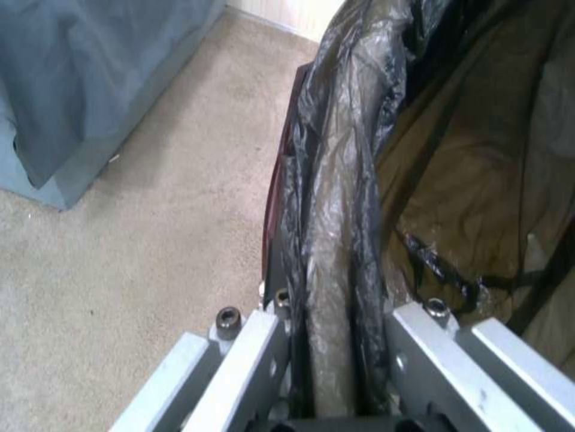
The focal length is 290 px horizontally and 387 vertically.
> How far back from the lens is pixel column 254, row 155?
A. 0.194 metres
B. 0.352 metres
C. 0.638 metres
C
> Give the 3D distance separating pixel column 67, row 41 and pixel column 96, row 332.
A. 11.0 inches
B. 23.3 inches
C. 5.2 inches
A
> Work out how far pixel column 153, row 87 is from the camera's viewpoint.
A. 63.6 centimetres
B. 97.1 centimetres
A
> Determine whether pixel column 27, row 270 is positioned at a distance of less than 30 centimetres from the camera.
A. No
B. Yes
A
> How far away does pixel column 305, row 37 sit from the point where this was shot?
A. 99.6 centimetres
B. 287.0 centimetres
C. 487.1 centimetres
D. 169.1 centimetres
A
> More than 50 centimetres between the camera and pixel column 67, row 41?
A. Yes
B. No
B
